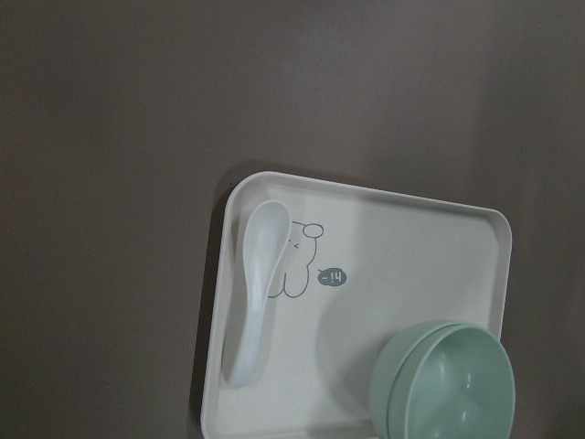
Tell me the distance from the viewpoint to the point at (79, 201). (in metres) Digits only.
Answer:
0.281
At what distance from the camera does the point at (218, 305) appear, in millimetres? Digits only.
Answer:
315
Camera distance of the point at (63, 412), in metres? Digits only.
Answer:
0.283
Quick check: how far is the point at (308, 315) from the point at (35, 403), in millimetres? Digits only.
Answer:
203
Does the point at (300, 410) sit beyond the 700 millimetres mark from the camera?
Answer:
no
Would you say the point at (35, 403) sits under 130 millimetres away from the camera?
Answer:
no
